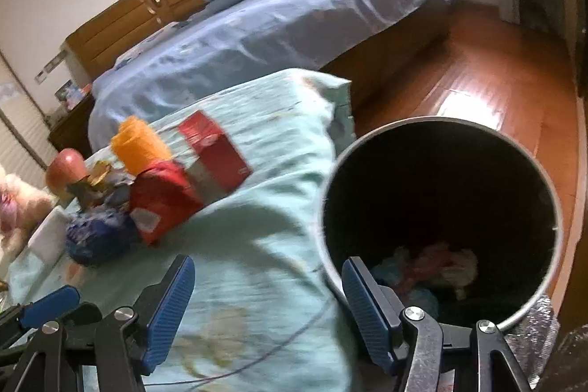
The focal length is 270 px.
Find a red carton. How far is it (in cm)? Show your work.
Pixel: (216, 153)
Edges: (200, 161), (229, 140)
Apparent span = √((229 − 200)² + (161 − 140)²) = 36 px
Real span ≈ 2.9 cm
Distance from the camera = focal length × real span / apparent span = 270 × 2.9 / 36 = 21.8 cm
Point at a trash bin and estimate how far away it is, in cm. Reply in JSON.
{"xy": [423, 181], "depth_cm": 25.9}
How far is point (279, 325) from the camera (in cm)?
13.7
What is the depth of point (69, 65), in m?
1.81
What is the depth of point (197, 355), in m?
0.14
